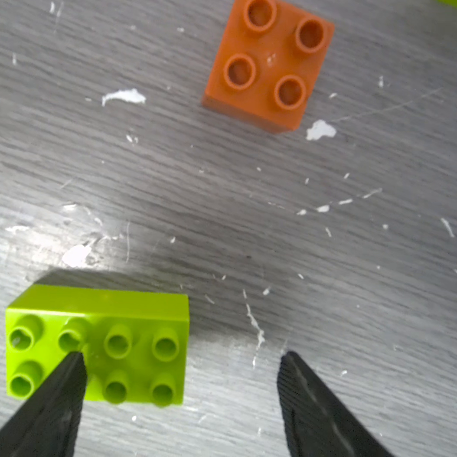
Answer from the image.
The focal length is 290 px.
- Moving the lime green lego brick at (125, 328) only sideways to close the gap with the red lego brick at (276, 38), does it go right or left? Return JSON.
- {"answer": "right"}
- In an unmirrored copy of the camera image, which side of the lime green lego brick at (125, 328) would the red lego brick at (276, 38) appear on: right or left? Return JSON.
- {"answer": "right"}
